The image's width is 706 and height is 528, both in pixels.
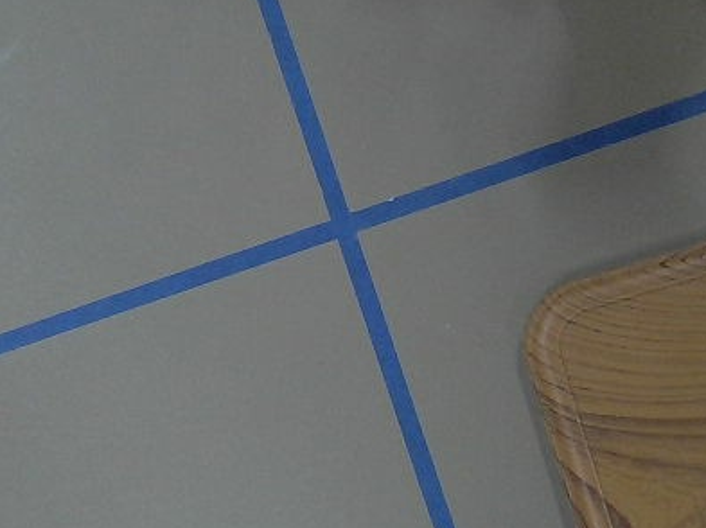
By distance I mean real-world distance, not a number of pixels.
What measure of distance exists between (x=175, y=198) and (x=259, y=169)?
4.7cm

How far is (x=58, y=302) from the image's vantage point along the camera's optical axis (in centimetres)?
43.7

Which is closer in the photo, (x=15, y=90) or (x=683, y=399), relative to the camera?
(x=683, y=399)

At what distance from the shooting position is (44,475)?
434mm

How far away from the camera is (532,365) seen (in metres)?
0.41

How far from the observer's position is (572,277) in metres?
0.42

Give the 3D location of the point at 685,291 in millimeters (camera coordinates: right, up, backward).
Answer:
(158, -13, -399)

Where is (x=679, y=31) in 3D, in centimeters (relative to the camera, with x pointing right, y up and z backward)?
(16.0, 11.4, -41.8)

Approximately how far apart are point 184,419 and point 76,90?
0.18 metres

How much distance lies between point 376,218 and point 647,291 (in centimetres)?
13.7

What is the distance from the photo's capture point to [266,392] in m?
0.43

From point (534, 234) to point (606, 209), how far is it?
0.121ft

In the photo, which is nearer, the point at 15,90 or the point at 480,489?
the point at 480,489

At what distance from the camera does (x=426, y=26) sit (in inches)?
16.86

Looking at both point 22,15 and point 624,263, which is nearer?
point 624,263

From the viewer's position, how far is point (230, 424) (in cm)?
42.7

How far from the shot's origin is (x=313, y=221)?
0.43 meters

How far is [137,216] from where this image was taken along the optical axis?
436 mm

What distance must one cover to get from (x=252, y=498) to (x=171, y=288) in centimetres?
11.7

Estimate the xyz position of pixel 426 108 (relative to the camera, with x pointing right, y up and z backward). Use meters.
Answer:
(0.037, 0.078, -0.426)

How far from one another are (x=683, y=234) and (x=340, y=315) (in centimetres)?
17.4
